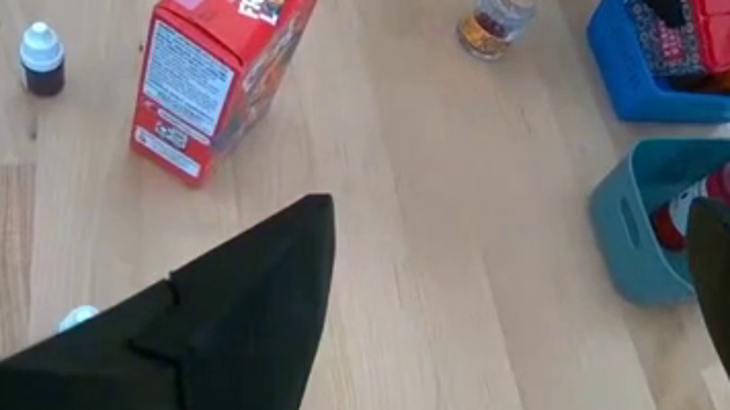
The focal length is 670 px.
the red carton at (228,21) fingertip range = 19.8 centimetres.
